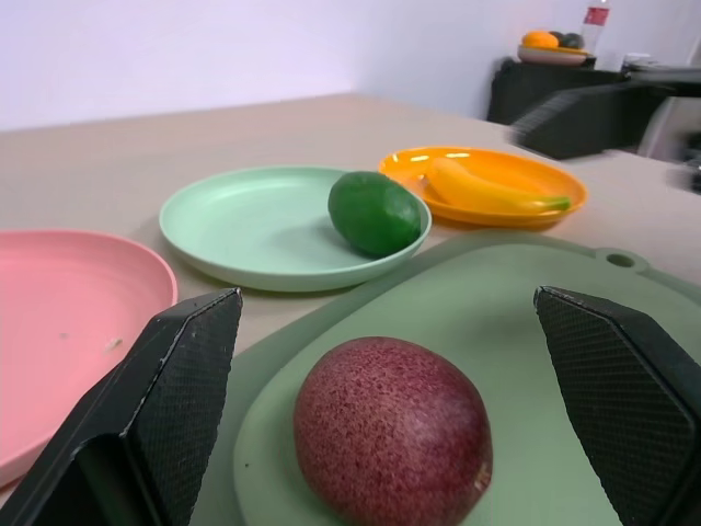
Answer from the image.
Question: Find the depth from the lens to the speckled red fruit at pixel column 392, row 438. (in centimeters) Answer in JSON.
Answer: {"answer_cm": 11.7}

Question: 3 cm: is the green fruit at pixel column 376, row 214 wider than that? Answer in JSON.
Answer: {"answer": true}

